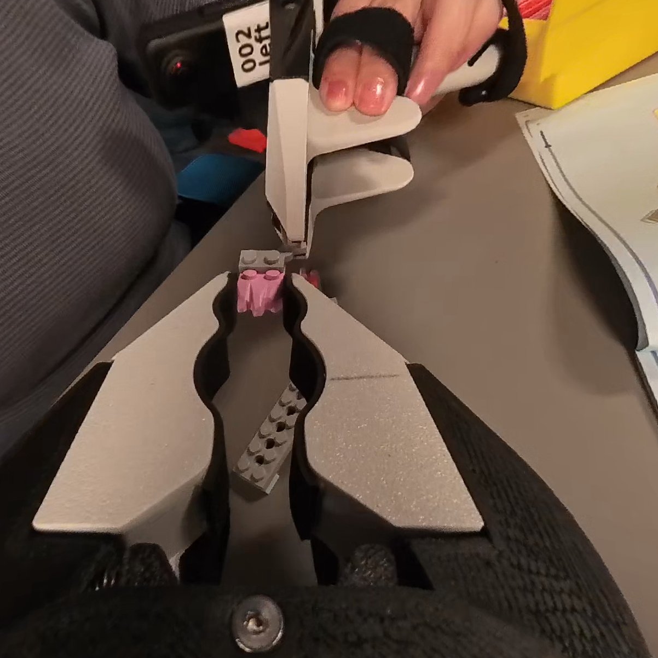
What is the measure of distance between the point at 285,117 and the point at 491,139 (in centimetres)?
16.3

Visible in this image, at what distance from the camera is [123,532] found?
6.0 cm

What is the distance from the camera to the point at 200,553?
160 millimetres

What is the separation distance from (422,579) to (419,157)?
0.884ft

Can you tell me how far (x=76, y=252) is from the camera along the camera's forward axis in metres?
0.271

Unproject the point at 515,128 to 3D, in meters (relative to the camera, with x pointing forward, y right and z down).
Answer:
(0.277, 0.106, -0.120)

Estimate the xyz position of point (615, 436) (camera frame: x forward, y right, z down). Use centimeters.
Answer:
(15.6, 8.8, 3.3)

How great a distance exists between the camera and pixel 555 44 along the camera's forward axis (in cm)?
24.2

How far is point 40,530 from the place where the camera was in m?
0.059

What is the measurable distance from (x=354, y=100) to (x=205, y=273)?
14.2 cm

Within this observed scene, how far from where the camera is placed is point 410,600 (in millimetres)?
55

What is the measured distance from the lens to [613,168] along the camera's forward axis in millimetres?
230

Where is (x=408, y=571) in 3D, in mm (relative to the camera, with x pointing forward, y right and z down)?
(65, 10, 34)

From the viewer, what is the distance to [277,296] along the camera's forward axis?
0.148m

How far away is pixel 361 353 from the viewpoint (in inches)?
3.94
